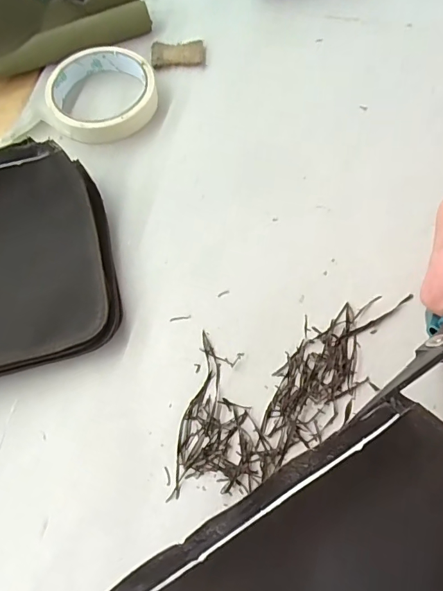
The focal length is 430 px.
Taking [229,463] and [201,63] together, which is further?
[201,63]

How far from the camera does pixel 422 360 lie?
0.637 feet

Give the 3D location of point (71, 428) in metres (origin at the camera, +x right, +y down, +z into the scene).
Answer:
(-0.093, 0.082, 0.270)

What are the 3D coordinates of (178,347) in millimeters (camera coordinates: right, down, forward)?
(-29, 34, 287)

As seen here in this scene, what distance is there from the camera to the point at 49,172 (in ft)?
1.01

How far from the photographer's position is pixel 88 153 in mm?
357

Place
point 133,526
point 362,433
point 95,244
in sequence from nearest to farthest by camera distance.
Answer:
1. point 362,433
2. point 133,526
3. point 95,244

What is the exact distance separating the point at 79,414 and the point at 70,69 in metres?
0.30

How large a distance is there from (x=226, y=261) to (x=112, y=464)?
15.2cm

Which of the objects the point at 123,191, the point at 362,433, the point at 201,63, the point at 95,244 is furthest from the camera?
the point at 201,63

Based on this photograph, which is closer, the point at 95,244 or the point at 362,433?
the point at 362,433

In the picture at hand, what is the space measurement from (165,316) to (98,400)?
0.226ft

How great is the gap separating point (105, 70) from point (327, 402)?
0.34m

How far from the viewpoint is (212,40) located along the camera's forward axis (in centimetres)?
39.9

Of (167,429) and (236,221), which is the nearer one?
(167,429)

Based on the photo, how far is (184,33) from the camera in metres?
0.40

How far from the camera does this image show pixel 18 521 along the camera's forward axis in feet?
0.83

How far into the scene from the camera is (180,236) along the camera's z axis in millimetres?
322

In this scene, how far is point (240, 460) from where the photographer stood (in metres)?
0.26

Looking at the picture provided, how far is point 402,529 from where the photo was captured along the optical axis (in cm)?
16.3

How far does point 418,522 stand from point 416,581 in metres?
0.02

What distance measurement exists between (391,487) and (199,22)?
41.5 cm

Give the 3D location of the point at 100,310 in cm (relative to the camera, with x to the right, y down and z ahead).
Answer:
(-7.8, 1.0, 28.2)
